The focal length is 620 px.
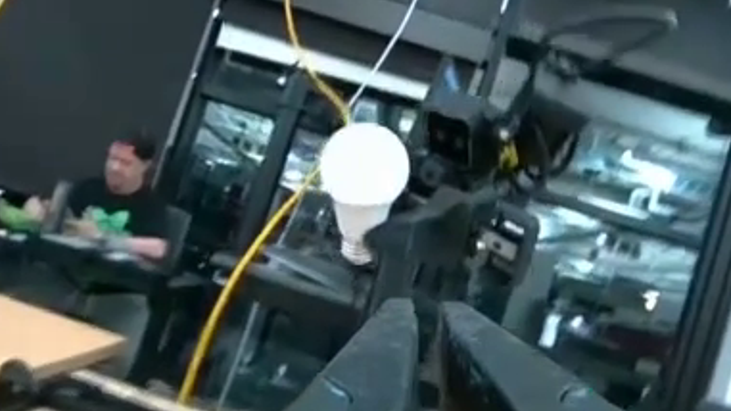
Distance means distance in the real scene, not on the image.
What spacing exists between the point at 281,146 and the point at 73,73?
7.695 ft

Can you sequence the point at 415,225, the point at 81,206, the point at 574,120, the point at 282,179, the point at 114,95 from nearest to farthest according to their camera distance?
the point at 415,225
the point at 574,120
the point at 282,179
the point at 81,206
the point at 114,95

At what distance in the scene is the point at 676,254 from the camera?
338.4cm

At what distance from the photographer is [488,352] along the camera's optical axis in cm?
8.1

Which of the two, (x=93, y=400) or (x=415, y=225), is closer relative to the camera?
(x=415, y=225)

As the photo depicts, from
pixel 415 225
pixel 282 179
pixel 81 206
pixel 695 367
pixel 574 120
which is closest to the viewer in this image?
pixel 415 225

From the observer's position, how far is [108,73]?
3.116m

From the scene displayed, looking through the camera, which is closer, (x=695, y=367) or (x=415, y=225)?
(x=415, y=225)

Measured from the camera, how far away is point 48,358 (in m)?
0.895

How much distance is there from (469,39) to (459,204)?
122.14 inches

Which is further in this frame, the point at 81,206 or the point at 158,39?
the point at 158,39

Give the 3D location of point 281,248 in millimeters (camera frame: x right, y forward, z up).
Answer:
(-166, 1220, -85)

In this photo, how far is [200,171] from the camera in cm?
334.3

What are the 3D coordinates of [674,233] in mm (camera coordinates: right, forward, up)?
(1675, 3392, -153)

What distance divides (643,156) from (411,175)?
3.292 meters

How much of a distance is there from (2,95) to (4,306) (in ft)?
7.792

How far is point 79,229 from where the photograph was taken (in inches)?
91.62

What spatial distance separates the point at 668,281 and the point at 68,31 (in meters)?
3.407

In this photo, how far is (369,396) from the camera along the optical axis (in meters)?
0.069

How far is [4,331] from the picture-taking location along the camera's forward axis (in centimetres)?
94.8

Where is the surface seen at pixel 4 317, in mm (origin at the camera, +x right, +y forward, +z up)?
(-605, 1020, -188)

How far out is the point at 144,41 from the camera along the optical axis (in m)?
3.155

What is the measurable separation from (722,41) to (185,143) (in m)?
2.920
